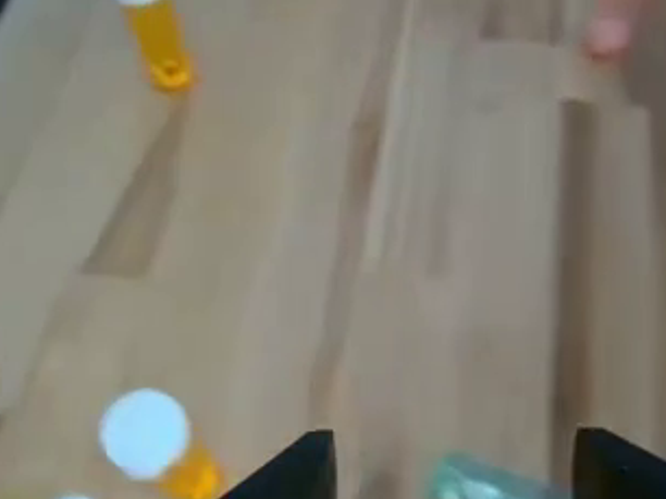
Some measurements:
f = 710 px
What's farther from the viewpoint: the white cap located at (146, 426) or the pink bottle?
the pink bottle

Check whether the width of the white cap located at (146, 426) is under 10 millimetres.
no

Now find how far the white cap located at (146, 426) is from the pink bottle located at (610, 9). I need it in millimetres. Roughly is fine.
302 millimetres

